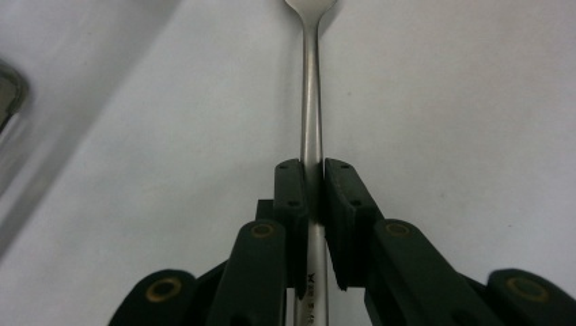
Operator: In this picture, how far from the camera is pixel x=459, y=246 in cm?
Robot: 12.2cm
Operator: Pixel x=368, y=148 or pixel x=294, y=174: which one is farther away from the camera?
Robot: pixel x=368, y=148
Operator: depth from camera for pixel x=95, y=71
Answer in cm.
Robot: 11.4cm
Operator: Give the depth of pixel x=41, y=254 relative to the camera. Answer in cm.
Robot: 11.3cm
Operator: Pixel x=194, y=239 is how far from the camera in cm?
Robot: 11.6cm
